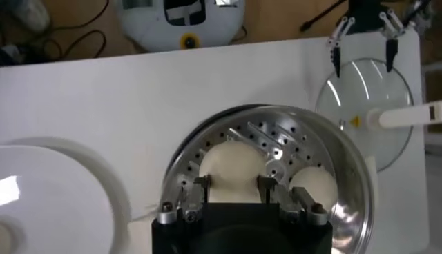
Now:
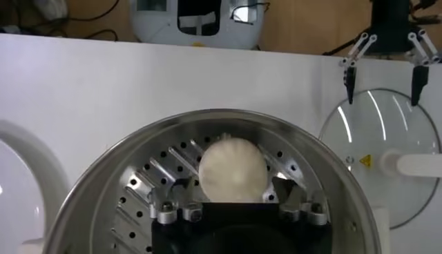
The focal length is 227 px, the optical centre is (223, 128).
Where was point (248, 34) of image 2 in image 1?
[233, 17]
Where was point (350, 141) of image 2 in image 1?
[339, 105]
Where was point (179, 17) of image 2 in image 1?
[166, 10]
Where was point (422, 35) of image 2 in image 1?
[390, 14]
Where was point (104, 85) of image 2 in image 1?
[133, 93]
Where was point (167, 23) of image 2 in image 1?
[155, 18]
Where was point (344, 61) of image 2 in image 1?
[330, 42]
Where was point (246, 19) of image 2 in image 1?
[229, 2]
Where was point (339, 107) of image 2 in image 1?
[328, 80]
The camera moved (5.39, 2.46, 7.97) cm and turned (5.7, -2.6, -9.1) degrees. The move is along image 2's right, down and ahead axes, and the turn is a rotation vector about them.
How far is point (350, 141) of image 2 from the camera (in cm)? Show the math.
Match in image 1: (339, 105)
Lens distortion: small
Without the rotation = (339, 105) rotated by (-5.7, 2.6, 9.1) degrees = (353, 147)
Disparity in y = 147 − 141 = 6 px, too small to triangulate
Depth by eye ≈ 45.7 cm
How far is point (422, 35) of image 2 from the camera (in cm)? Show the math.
Match in image 1: (390, 14)
Lens distortion: small
Without the rotation = (390, 14) rotated by (-5.7, 2.6, 9.1) degrees = (414, 65)
Disparity in y = 65 − 35 = 30 px
Pixels from centre = 65 − 128 = -63 px
Depth = (focal length × move down − pixels from centre × move ahead) / disparity = (227 × 2.46 − (-63) × 7.97) / 30 = (558.42 − (-502.11)) / 30 = 1060.53 / 30 = 35.4 cm
